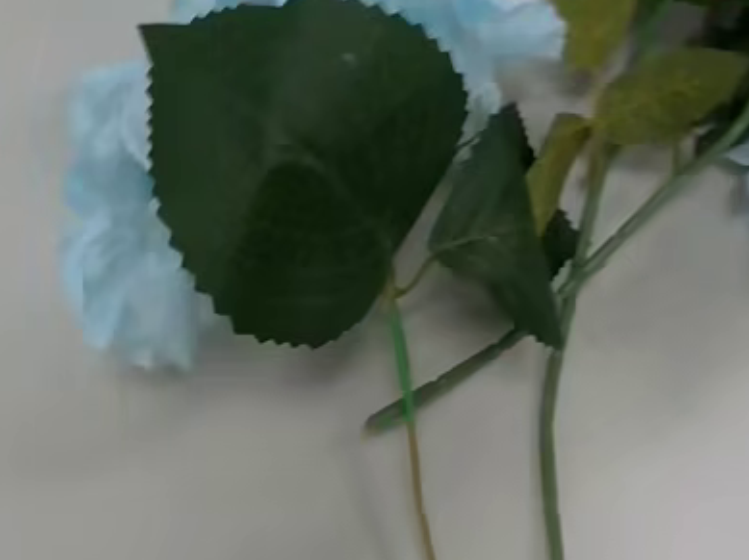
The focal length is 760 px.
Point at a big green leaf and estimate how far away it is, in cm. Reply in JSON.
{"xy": [661, 99], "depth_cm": 28.6}
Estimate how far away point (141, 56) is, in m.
0.24
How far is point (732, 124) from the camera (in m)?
0.32
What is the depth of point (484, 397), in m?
0.30
